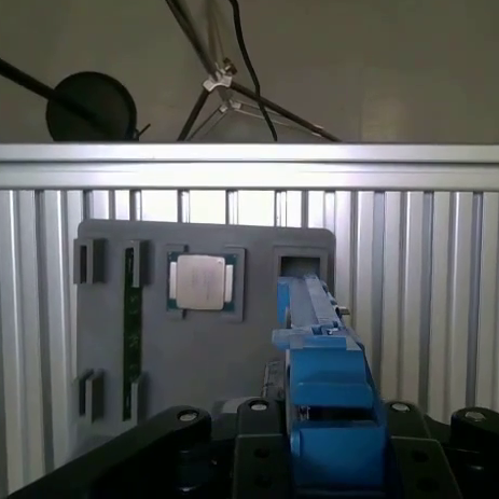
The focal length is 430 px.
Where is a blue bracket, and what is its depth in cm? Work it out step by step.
Location: (335, 412)
Edges: (287, 390), (371, 377)
Size in pixels = sqrt((371 - 287)^2 + (390 - 377)^2) = 85 px
Actual size ≈ 2.2 cm
Depth = focal length * actual size / size in pixels = 430 * 2.2 / 85 = 11.1 cm
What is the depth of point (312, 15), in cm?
113.5
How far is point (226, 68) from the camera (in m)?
0.787
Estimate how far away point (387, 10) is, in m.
1.137
